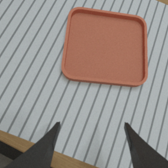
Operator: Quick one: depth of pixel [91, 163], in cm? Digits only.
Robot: 20.4
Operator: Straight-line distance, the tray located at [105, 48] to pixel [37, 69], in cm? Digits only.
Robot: 11.7
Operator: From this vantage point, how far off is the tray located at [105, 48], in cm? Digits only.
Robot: 25.0
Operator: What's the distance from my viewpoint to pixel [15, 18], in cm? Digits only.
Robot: 26.0
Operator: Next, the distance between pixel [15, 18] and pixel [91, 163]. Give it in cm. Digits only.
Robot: 26.3
